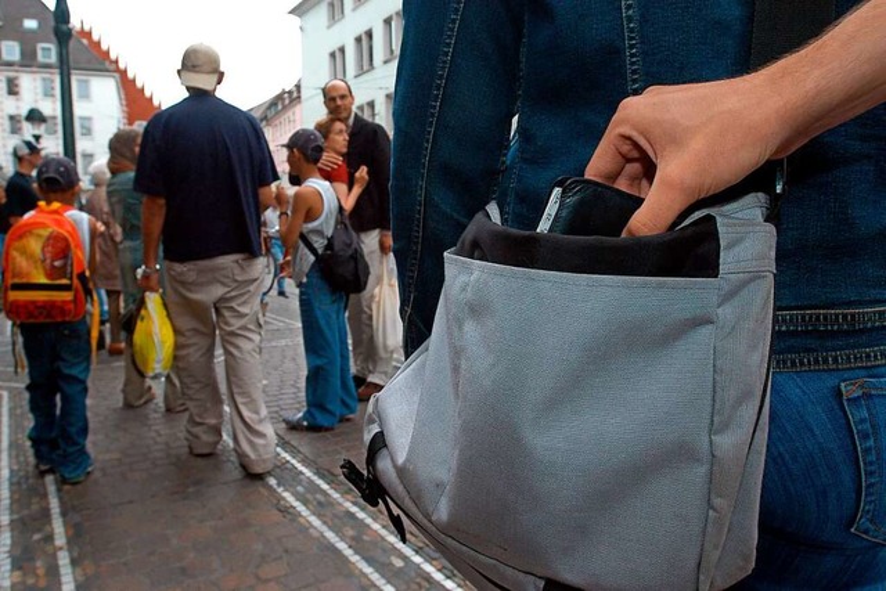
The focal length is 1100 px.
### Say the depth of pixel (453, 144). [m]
Roughly 2.383 m

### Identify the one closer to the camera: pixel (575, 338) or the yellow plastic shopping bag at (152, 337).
Pixel (575, 338)

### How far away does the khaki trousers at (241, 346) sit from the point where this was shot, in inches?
Roughly 189.1 in

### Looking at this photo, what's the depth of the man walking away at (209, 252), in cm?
Roughly 469.4 cm

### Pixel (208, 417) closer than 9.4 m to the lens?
Yes

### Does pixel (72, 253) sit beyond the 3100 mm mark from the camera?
Yes

